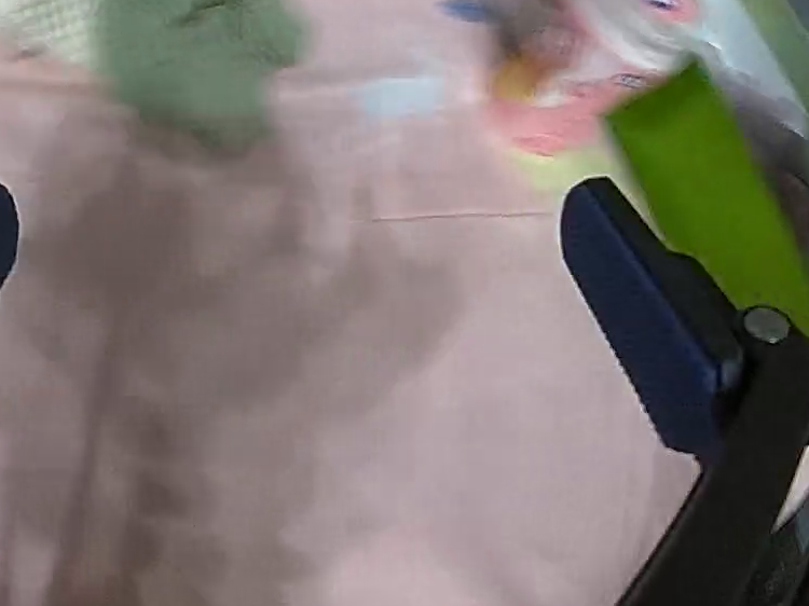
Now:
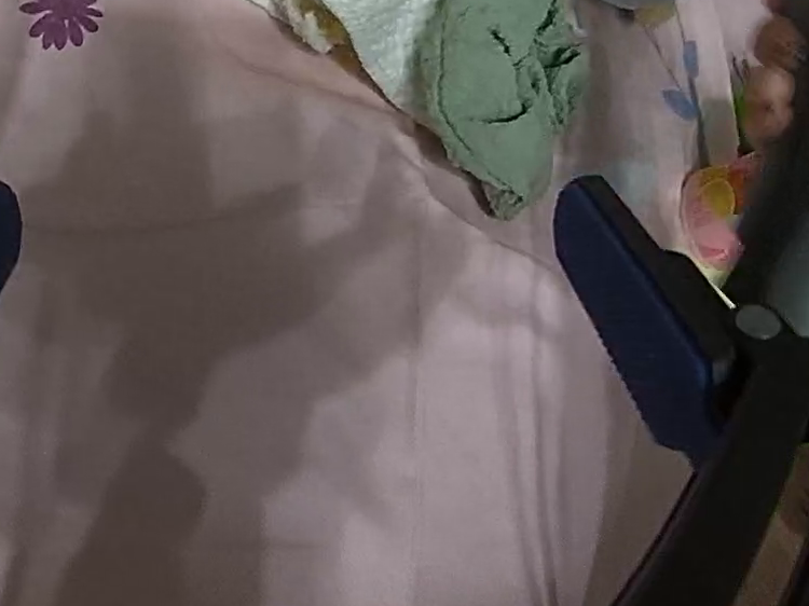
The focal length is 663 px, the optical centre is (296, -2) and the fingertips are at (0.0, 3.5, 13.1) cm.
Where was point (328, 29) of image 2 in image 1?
[17, 34]
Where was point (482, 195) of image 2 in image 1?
[205, 141]
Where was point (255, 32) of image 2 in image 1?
out of view
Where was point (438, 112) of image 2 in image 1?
[113, 75]
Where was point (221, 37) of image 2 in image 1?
out of view
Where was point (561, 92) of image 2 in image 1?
[263, 31]
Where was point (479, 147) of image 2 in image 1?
[175, 99]
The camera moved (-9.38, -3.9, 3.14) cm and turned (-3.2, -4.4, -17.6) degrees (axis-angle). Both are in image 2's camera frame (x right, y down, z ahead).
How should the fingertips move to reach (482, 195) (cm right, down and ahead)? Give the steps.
Match in image 1: (205, 141)
Lens distortion: small
Without the rotation = (205, 141) rotated by (3.2, 4.4, 17.6) degrees = (224, 76)
Shift in x = 224 - 482 = -258 px
Pixels from centre = 224 - 296 = -72 px
Depth = (focal length * move right - pixels from centre * move ahead) / shift = (663 * (-9.38) - (-72) * 3.14) / (-258) = (-6218.94 - (-226.08)) / (-258) = -5992.86 / (-258) = 23.2 cm
Right of the camera ≈ 6.9 cm
Down from the camera ≈ 7.4 cm
From the fingertips = (right, down, depth) - fingertips = (6.9, 7.4, 23.2) - (0.0, 3.5, 13.1) = (6.9, 3.9, 10.1) cm
Is that point where the fingertips would close? no
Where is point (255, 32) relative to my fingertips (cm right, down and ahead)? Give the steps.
Match in image 1: out of view, so can't triangulate
Estimated depth ≈ 21.6 cm
Right of the camera = (x - centre x) * depth / focal length = (255 - 296) * 21.6 / 663 = -1.3 cm
Down from the camera = (y - centre y) * depth / focal length = (32 - (-2)) * 21.6 / 663 = 1.1 cm
From the fingertips = (right, down, depth) - fingertips = (-1.3, 1.1, 21.6) - (0.0, 3.5, 13.1) = (-1.3, -2.4, 8.5) cm
Is that point where the fingertips would close? no
